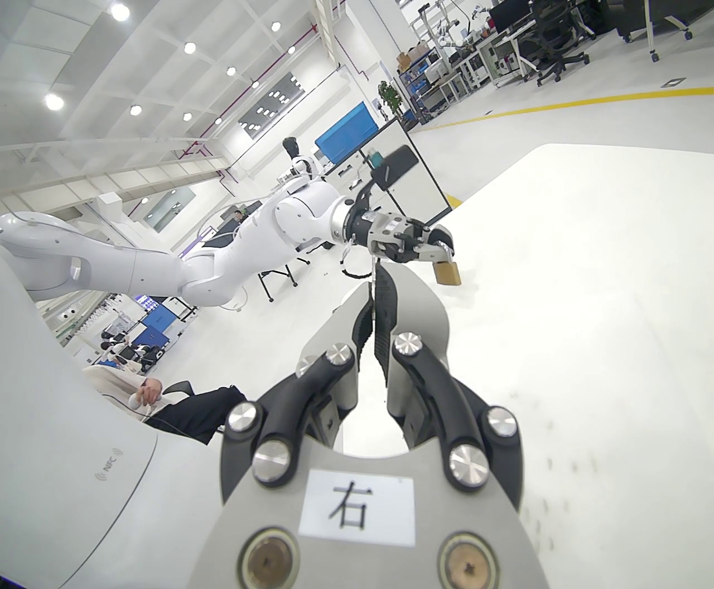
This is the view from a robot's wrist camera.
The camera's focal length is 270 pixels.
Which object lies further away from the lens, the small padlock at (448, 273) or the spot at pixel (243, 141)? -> spot at pixel (243, 141)
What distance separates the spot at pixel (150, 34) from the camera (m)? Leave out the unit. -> 3.030
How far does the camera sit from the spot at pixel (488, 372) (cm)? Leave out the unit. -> 29.1
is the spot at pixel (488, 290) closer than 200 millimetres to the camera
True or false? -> false
